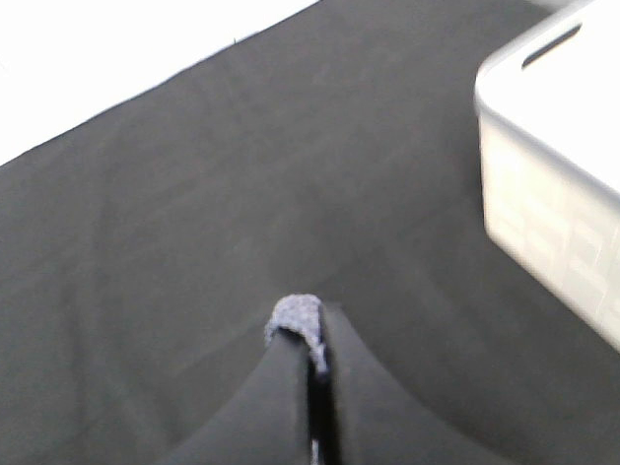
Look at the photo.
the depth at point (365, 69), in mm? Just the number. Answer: 822
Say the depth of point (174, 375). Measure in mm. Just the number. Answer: 581
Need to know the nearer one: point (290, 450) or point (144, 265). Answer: point (290, 450)
